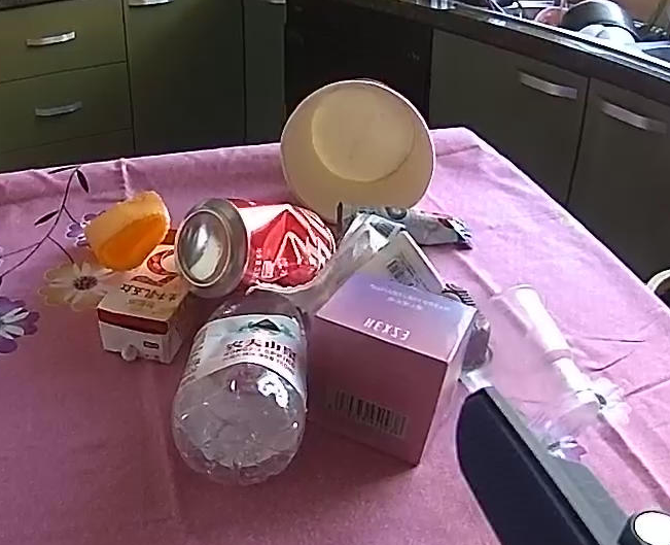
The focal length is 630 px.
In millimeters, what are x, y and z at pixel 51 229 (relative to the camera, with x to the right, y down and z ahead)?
(-260, -38, 544)

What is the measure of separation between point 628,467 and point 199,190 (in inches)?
18.37

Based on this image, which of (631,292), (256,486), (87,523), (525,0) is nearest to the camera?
(87,523)

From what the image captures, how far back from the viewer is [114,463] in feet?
1.09

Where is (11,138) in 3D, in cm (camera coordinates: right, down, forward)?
(-96.1, -40.0, 169.3)

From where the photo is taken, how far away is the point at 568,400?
15.89 inches

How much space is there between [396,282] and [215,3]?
5.791 ft

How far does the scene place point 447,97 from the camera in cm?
130.0

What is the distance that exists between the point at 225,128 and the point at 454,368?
1.87 metres

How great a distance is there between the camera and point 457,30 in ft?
3.97

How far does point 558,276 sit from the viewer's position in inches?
20.92

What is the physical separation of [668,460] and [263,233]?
0.31 metres

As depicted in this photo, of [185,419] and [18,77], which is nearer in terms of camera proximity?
[185,419]

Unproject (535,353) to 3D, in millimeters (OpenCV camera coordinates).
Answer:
(148, 60, 444)

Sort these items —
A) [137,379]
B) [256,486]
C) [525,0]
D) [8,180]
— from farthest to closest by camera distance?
[525,0] → [8,180] → [137,379] → [256,486]

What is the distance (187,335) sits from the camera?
16.85 inches

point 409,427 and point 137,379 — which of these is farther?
point 137,379

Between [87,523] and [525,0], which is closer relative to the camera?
[87,523]

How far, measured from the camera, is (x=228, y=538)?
301 mm

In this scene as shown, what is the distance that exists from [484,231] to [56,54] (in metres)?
1.55

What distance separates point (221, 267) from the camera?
390mm

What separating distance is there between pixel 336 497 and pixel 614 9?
1.25m

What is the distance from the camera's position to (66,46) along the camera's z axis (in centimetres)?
166.2
